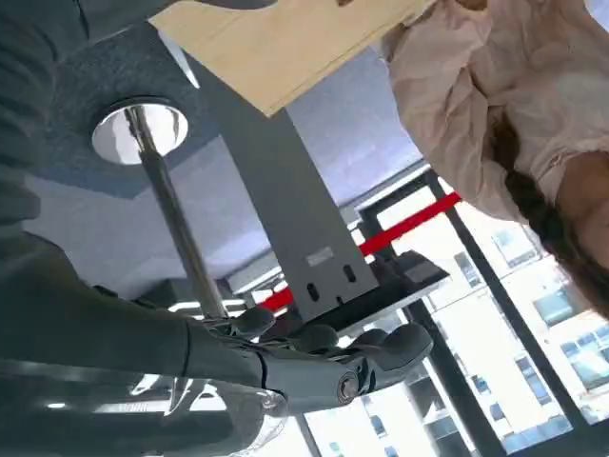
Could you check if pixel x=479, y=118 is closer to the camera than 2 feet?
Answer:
no
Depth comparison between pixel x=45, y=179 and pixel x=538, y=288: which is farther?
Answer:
Pixel x=538, y=288 is deeper.
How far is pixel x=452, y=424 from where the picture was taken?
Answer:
That's 8.8 feet.
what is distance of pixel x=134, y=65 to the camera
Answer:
About 4.3 feet from the camera.
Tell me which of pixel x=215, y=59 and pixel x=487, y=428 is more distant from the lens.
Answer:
That would be pixel x=487, y=428.
